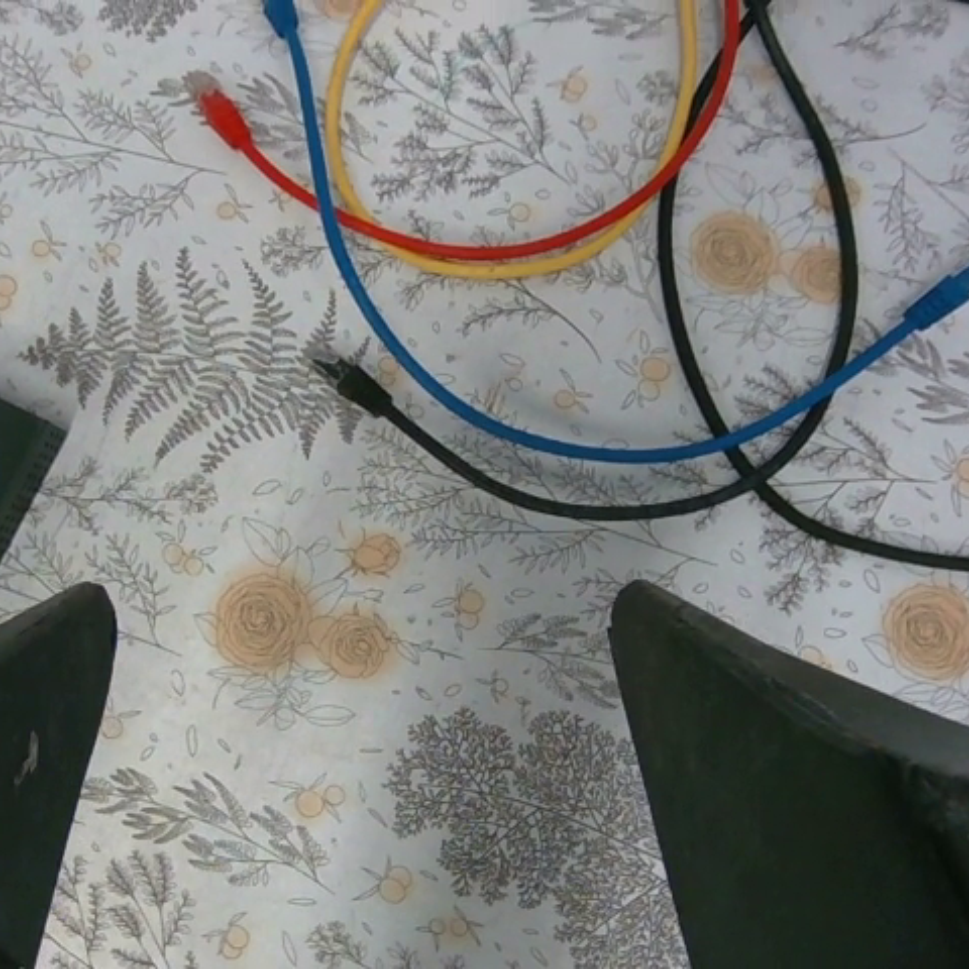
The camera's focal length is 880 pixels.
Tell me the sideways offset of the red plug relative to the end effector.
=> My estimate is 6.8 cm to the left.
